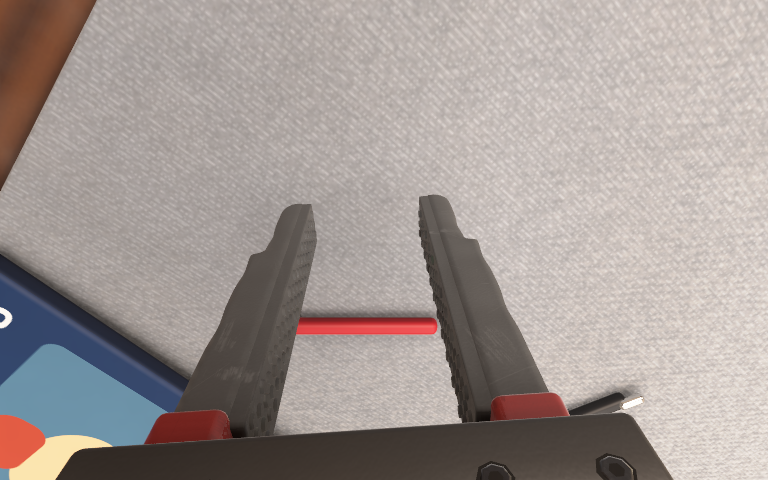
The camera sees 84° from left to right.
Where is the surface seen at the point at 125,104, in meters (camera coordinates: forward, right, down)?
(0.206, -0.125, -0.065)

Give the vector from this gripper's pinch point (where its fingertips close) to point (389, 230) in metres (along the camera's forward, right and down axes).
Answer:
(0.076, 0.010, 0.003)

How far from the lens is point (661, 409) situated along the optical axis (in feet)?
1.07

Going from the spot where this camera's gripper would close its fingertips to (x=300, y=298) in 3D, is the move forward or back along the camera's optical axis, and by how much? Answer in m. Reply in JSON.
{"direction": "back", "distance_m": 0.040}

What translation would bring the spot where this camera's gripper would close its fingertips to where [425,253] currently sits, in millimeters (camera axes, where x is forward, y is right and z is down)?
(-22, 21, 13)

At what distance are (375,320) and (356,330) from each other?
0.01 m

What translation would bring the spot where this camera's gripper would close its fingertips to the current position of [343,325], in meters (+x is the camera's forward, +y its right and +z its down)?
(0.097, -0.018, 0.061)

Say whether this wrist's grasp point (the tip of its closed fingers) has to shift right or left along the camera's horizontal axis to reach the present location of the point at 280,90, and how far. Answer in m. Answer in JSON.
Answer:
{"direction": "left", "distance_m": 0.043}

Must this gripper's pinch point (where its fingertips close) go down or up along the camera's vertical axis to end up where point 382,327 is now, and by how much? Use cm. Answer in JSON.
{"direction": "down", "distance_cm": 6.3}

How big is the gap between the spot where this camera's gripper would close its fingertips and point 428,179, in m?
0.07

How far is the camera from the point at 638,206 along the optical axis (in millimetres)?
241

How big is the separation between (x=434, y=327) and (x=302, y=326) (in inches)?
3.24

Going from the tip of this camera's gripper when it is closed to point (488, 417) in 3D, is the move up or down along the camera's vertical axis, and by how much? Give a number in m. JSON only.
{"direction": "down", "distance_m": 0.040}

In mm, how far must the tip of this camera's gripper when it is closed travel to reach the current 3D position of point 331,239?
81

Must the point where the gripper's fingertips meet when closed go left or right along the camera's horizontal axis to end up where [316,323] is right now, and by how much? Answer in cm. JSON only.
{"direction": "left", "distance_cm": 3.5}

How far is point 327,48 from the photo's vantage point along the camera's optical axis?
19.7 centimetres

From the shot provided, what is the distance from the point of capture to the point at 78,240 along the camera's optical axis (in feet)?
0.79

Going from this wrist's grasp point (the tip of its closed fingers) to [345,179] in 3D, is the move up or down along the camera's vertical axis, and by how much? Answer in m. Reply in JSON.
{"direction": "up", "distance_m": 0.024}

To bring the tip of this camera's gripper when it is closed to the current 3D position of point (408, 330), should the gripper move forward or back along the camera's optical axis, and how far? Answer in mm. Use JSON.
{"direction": "forward", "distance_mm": 99}
